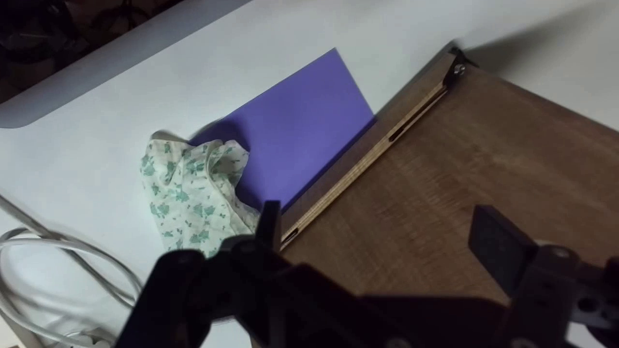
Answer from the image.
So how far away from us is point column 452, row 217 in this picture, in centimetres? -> Approx. 32.2 cm
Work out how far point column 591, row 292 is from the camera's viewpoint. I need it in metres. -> Approx. 0.112 m
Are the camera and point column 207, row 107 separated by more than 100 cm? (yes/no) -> No
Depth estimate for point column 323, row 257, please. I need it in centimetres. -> Approx. 40.3 cm
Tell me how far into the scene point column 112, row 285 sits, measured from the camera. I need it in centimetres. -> Approx. 49.4 cm
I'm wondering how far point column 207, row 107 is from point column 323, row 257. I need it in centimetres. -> Approx. 22.4 cm
